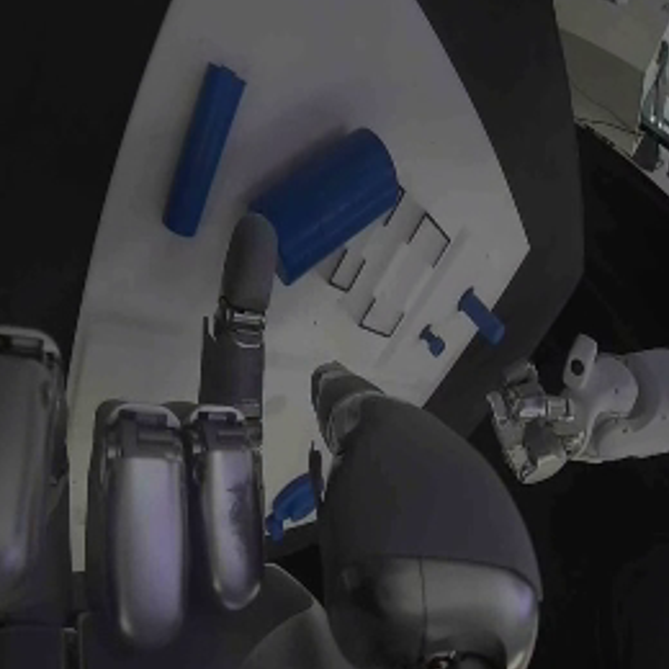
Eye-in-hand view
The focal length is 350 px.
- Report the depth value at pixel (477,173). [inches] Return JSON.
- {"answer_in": 9.5}
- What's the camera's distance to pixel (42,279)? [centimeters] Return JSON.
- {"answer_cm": 10.4}
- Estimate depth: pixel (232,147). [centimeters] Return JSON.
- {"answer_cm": 12.9}
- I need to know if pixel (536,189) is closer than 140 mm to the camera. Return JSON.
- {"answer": false}
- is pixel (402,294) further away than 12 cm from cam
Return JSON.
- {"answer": true}
